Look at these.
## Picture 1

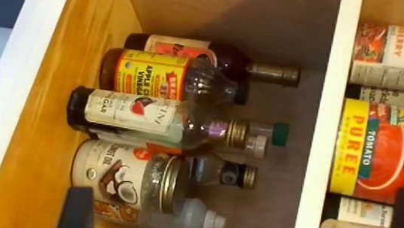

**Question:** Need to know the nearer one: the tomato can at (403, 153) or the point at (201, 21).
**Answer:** the tomato can at (403, 153)

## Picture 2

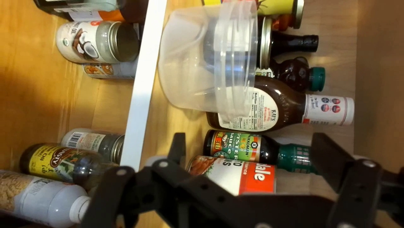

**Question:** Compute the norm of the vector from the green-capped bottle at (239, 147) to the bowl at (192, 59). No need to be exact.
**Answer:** approximately 191 mm

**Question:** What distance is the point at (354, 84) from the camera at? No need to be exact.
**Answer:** approximately 412 mm

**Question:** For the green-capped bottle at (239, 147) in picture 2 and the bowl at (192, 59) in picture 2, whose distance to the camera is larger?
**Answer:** the green-capped bottle

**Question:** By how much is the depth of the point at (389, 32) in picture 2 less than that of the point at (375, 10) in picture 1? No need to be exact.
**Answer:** 358 mm

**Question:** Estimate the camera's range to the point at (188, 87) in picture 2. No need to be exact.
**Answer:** approximately 207 mm

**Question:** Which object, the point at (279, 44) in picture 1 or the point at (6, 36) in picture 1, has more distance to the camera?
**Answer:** the point at (6, 36) in picture 1

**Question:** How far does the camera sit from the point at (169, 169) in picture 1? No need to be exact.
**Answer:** approximately 643 mm

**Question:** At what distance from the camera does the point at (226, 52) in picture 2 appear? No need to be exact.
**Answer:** approximately 188 mm

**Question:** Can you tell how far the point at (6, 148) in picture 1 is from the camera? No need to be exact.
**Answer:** approximately 524 mm

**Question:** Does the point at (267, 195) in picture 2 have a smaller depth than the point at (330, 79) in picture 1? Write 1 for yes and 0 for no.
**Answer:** 1

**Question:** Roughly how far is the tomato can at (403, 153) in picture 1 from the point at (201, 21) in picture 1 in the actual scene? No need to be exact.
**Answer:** approximately 355 mm

